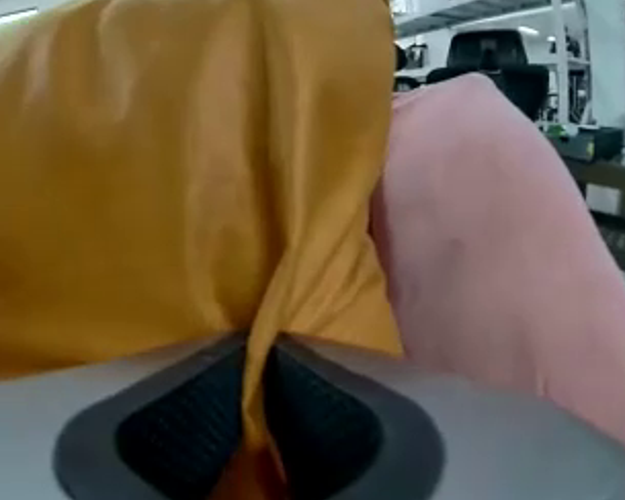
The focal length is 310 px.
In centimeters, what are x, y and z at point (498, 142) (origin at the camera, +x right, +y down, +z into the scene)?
(13.4, -6.9, 19.7)

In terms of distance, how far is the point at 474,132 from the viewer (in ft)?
0.69

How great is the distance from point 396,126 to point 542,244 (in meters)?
0.14

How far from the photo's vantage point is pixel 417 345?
208 millimetres

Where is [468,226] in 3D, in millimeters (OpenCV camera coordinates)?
(100, -12, 194)

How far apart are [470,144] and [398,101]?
0.09 meters

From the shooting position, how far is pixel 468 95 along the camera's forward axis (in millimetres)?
226

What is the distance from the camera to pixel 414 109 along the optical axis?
0.24 m

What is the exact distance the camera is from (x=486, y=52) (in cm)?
98.9

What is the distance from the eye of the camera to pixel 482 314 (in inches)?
6.96

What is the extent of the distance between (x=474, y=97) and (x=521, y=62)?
120.7 cm

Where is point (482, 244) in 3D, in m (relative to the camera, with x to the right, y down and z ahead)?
(0.105, 0.000, 0.186)

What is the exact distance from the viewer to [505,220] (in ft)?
0.59

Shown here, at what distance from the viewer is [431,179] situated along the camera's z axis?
8.48 inches

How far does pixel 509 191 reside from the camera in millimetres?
184

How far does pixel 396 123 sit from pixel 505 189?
4.17 inches
